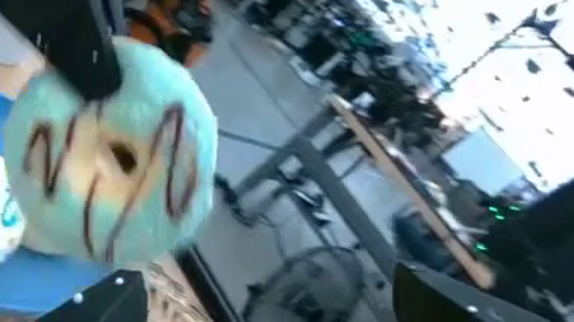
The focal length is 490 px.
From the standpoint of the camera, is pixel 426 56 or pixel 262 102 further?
pixel 262 102

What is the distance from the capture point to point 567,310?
2636mm

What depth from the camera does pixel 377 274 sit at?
2682 millimetres

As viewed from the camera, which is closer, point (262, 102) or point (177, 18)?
point (177, 18)

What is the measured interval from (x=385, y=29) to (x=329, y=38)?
1.671 feet

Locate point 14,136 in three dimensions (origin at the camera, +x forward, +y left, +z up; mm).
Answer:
(165, 97, 9)

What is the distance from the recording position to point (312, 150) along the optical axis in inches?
113.77

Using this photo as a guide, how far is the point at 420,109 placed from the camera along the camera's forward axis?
3.498m

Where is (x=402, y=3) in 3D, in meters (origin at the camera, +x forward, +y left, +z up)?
(3.893, -0.835, 1.167)

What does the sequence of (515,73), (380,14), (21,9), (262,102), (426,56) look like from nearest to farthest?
1. (21,9)
2. (515,73)
3. (426,56)
4. (380,14)
5. (262,102)

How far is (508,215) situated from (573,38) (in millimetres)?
1200

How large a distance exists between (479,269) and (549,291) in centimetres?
53.9

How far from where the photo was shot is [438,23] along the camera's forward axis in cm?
370.0

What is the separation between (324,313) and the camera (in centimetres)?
193.6

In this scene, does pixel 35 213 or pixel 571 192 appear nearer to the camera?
pixel 35 213

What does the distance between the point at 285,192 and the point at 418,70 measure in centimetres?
141.5

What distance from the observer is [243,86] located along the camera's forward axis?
4.285 metres

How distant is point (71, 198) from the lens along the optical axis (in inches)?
6.59

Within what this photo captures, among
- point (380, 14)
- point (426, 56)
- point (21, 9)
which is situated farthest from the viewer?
point (380, 14)

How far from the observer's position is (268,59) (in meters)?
4.448

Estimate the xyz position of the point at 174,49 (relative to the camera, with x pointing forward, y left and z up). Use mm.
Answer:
(2899, 672, 661)

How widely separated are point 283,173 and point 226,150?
0.463 meters

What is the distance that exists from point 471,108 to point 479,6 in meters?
0.698
